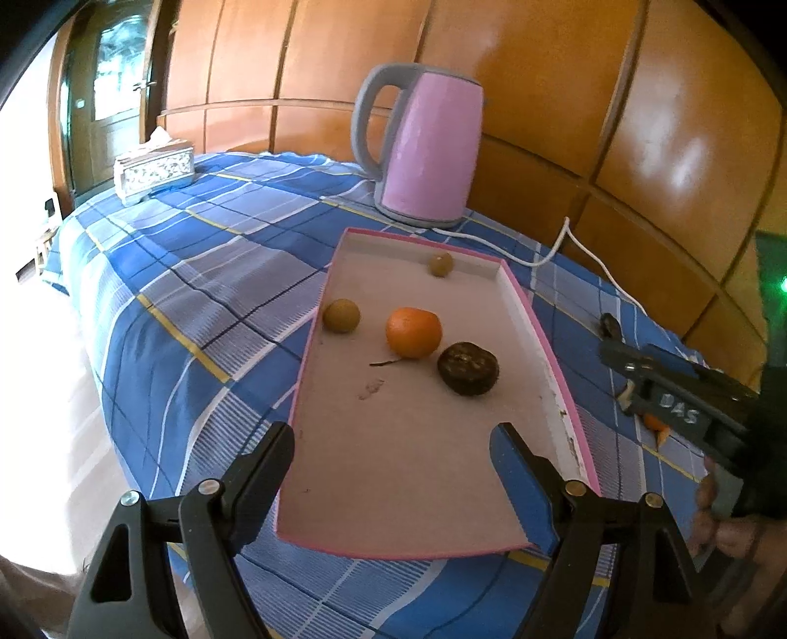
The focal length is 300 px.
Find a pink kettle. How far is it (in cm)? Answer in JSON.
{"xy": [422, 147], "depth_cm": 34.8}
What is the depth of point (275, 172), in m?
0.534
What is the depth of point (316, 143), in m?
0.625
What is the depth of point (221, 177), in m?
0.497
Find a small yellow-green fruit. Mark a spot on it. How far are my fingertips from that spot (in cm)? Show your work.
Where the fingertips would meet: at (390, 421), depth ≈ 13.1 cm
Small yellow-green fruit: at (340, 316), depth ≈ 22.7 cm
Ahead = object depth - fingertip depth = 22.7 - 13.1 = 9.6 cm
Right of the fingertips ≈ -3.8 cm
Down from the fingertips ≈ -5.5 cm
Total distance = √(ahead² + right² + down²) = √(9.6² + (-3.8)² + (-5.5)²) = 11.7 cm
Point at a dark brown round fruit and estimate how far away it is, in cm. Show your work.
Position in the image: (468, 369)
Edges: (439, 355), (495, 384)
Size in pixels = √((495 - 439)² + (384 - 355)²) = 63 px
Actual size ≈ 4.6 cm
Distance = focal length × actual size / size in pixels = 300 × 4.6 / 63 = 21.9 cm
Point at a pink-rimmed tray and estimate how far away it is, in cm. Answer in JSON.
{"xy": [550, 363], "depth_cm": 22.5}
